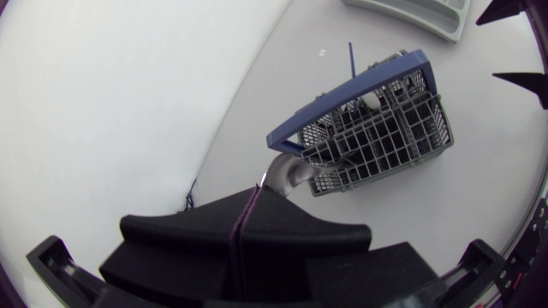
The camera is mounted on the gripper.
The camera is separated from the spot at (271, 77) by 58.4 centimeters.
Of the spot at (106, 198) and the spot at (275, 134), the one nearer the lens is the spot at (275, 134).
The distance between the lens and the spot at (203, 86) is 63.8 centimeters.
